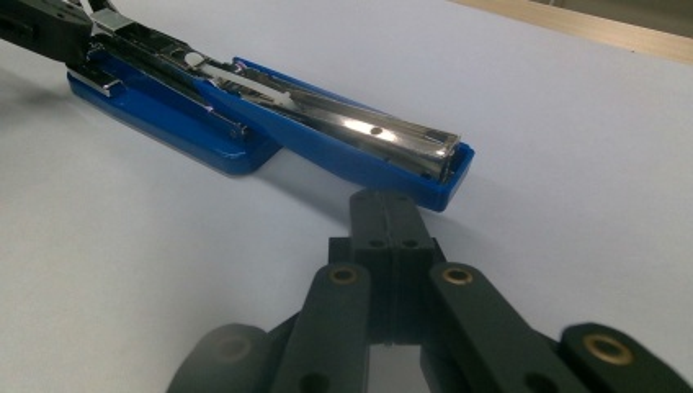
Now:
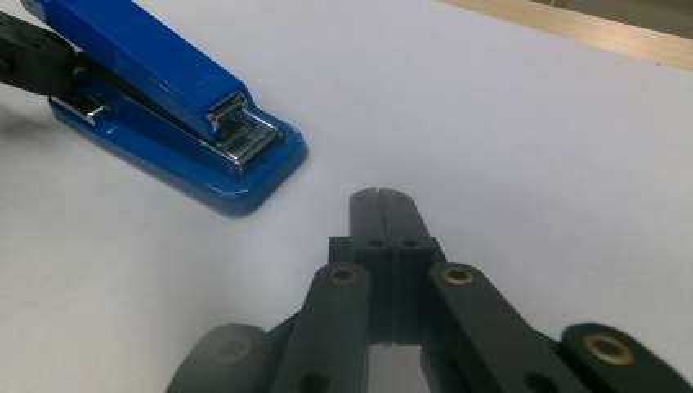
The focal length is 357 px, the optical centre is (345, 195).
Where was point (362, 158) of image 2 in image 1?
hidden
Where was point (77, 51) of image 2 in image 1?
[96, 31]
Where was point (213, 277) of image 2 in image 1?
[215, 226]
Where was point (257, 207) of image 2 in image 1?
[258, 168]
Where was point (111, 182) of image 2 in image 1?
[124, 147]
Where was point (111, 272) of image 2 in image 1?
[124, 220]
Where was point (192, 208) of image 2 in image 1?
[197, 169]
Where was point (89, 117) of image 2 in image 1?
[104, 88]
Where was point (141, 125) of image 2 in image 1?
[152, 96]
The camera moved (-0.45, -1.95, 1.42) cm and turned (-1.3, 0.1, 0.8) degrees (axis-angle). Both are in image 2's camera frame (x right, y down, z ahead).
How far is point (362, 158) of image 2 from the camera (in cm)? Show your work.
In image 1: hidden, so can't triangulate
Depth by eye ≈ 16.4 cm
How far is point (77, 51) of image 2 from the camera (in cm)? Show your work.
In image 1: (96, 31)
Lens distortion: small
Without the rotation = (96, 31) rotated by (1.3, -0.1, -0.8) degrees = (90, 24)
Parallax in y = 24 − 51 = -27 px
Pixels from centre = 24 − 195 = -171 px
Depth = (focal length × move down − pixels from centre × move ahead) ÷ parallax = (357 × (-1.95) − (-171) × 1.42) ÷ (-27) = (-696.15 − (-242.82)) ÷ (-27) = -453.33 ÷ (-27) = 16.8 cm
